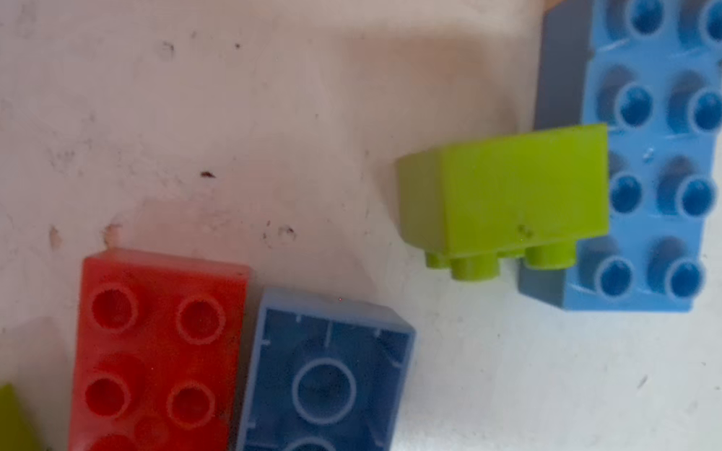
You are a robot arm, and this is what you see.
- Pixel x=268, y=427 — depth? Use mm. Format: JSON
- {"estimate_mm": 96}
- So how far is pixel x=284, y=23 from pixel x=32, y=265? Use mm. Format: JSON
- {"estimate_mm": 77}
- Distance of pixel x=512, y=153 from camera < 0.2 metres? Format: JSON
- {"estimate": true}
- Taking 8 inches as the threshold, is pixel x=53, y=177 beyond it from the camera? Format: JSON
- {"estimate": false}
